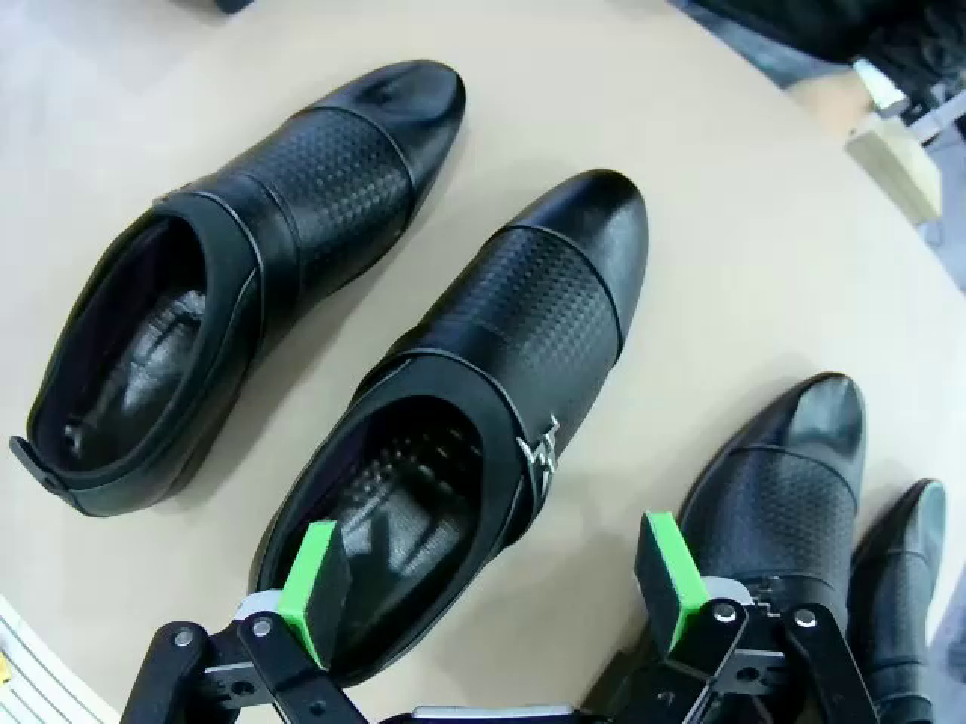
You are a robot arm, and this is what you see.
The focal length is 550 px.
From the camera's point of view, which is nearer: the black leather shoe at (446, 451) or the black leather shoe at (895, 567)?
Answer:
From the camera's viewpoint, the closer of the black leather shoe at (446, 451) and the black leather shoe at (895, 567) is the black leather shoe at (446, 451).
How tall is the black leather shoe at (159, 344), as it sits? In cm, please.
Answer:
As it sits, the black leather shoe at (159, 344) is 9.6 centimetres tall.
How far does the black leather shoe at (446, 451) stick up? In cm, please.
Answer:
As it sits, the black leather shoe at (446, 451) is 9.7 centimetres tall.
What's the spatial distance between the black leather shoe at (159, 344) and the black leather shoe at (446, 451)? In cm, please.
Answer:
The Euclidean distance from the black leather shoe at (159, 344) to the black leather shoe at (446, 451) measures 11.8 centimetres.
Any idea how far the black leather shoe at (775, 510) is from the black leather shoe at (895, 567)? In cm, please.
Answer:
The vector from the black leather shoe at (775, 510) to the black leather shoe at (895, 567) has a length of 13.2 centimetres.
